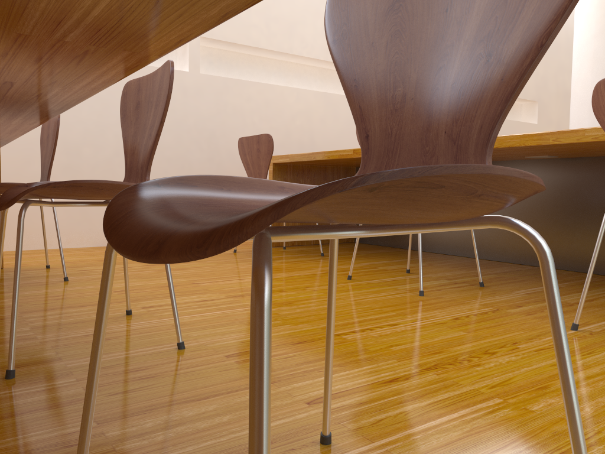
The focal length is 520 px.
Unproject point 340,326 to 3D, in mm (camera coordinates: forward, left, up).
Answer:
(1481, -106, -280)

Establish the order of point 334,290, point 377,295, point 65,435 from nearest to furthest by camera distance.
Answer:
point 334,290, point 65,435, point 377,295

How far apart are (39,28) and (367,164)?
0.40m

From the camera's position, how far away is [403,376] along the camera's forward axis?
3.54 feet

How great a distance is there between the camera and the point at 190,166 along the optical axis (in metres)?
3.75

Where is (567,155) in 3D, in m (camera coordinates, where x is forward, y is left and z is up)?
(2.45, -1.24, 0.33)

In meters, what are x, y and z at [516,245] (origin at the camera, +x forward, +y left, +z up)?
(2.83, -1.16, -0.10)

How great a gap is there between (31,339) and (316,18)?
368 centimetres

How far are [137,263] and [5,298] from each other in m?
0.89

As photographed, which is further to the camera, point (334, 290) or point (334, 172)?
point (334, 172)

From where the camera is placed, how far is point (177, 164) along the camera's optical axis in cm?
369

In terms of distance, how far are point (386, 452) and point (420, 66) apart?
0.54m

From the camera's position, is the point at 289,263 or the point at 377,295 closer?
the point at 377,295

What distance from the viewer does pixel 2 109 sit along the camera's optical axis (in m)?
1.20

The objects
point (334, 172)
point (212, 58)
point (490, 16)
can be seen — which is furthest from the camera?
point (212, 58)

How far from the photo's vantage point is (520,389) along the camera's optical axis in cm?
102

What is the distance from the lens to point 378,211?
1.14 feet

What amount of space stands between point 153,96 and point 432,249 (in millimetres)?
2360

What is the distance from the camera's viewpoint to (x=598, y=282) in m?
2.28

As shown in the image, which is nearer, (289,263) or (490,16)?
(490,16)

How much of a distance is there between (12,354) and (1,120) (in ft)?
2.27

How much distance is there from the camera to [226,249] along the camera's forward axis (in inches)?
12.0

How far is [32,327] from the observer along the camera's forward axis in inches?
55.9
